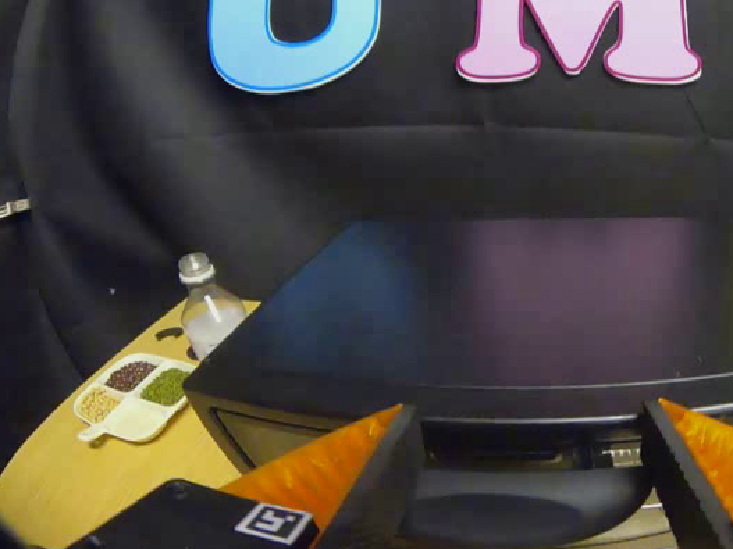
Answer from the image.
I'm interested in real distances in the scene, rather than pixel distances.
[request] If I drew a straight line from pixel column 384, row 516 to pixel column 477, row 350, how long would it be?
[reply] 8.8 centimeters
[request] Using depth, how far is pixel column 661, row 317 from pixel column 532, row 235?
[reply] 11.9 centimeters
[request] what depth is pixel column 419, row 291 at
[reply] 22.4 centimeters
[request] Pixel column 334, row 462 and pixel column 355, row 202: distance?
[reply] 56.5 centimeters
[request] which of pixel column 334, row 462 and pixel column 661, row 317 does the camera see from farther away
[reply] pixel column 661, row 317
[request] Would you say pixel column 355, row 202 or pixel column 532, row 235 is farther from the camera?
[reply] pixel column 355, row 202
[request] How far away does pixel column 384, row 516 sit from the point where this was shot?
[reply] 10.5 centimeters
[request] What's the z-distance of pixel column 477, row 350 from the camera?
[reply] 17.1 centimeters
